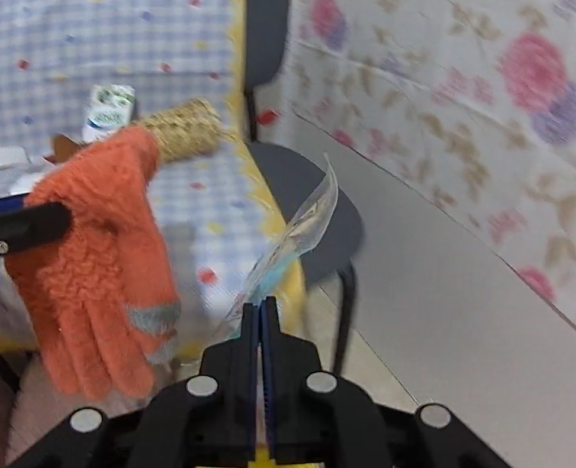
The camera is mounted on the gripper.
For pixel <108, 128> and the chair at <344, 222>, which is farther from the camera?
pixel <108, 128>
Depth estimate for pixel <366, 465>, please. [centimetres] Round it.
6 cm
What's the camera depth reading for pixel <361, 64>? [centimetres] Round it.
66 cm
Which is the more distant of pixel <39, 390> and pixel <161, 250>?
pixel <39, 390>
